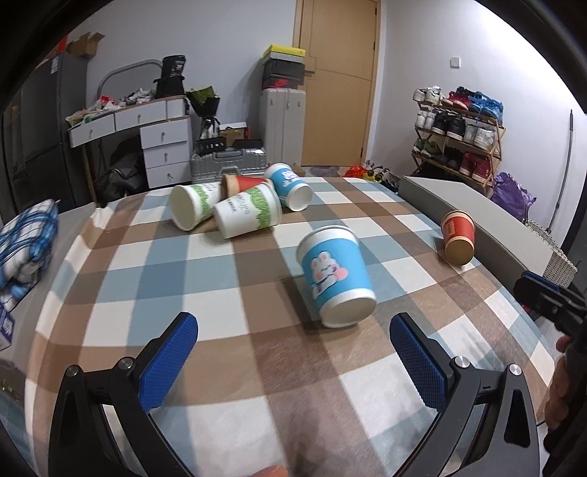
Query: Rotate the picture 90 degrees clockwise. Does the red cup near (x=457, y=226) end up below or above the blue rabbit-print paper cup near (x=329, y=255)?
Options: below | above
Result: below
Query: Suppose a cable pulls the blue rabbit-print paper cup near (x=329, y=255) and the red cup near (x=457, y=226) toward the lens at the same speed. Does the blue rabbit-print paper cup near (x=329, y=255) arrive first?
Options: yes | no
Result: yes
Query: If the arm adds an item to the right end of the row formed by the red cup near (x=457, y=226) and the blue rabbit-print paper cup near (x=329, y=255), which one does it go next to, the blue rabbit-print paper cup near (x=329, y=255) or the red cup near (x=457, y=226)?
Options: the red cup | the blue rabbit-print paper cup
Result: the red cup
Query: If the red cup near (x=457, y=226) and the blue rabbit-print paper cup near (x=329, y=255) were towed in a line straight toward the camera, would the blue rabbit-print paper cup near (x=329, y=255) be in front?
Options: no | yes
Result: yes
